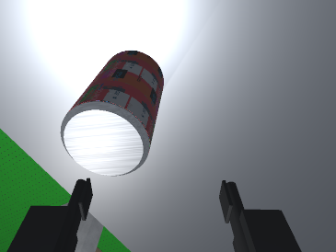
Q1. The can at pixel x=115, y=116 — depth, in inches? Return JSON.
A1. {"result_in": 6.8}

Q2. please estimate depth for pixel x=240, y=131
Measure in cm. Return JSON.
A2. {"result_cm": 31.5}

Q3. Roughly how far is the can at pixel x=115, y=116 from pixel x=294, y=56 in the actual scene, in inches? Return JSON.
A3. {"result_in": 7.5}

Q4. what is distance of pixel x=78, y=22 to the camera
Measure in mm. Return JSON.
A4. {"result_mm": 263}

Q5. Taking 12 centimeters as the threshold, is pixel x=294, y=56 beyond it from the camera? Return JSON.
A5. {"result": true}

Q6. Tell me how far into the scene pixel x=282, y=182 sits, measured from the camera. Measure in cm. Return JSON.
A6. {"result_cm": 35.2}

